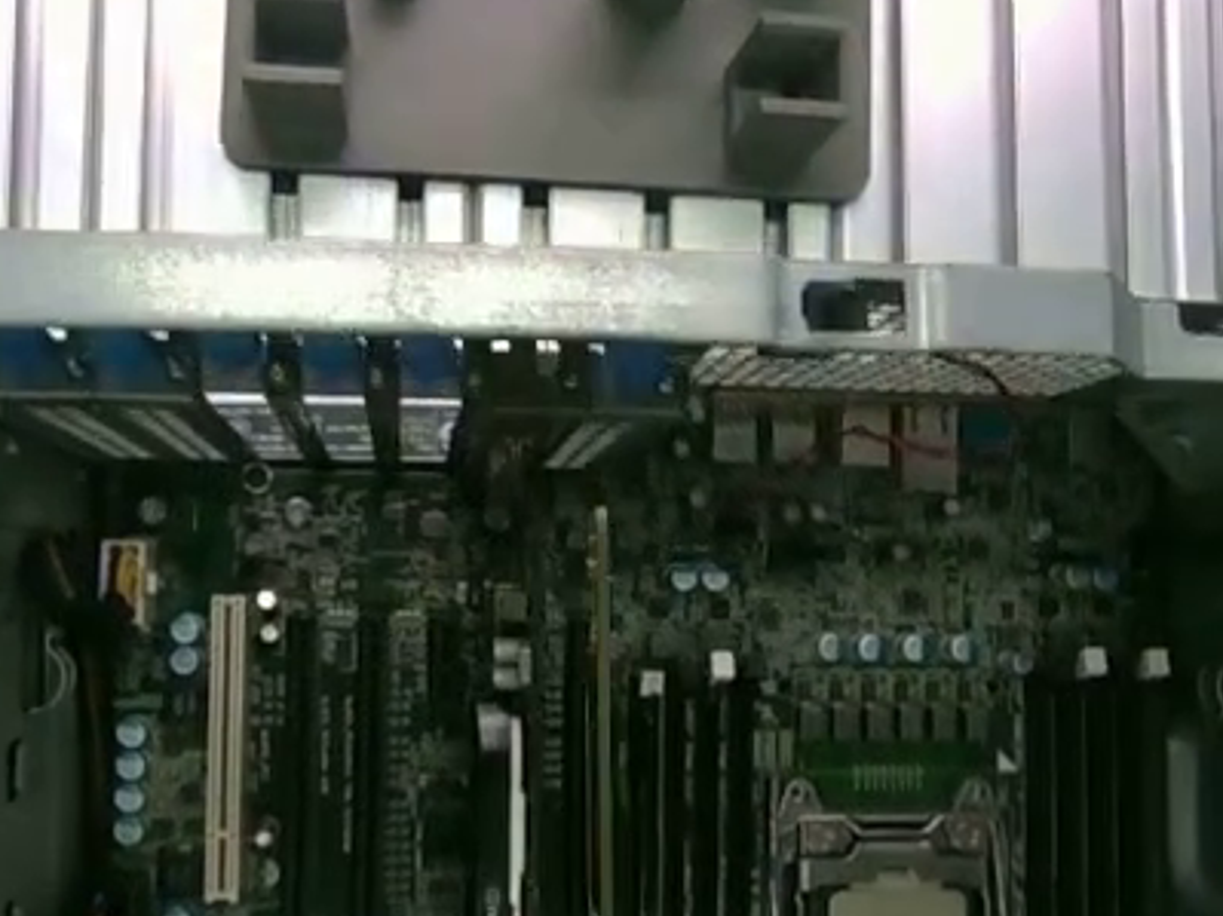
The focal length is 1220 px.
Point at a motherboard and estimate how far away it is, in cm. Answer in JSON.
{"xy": [669, 703], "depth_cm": 36.1}
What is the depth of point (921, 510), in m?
0.377
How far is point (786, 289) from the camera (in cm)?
21.9
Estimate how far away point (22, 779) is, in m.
0.295
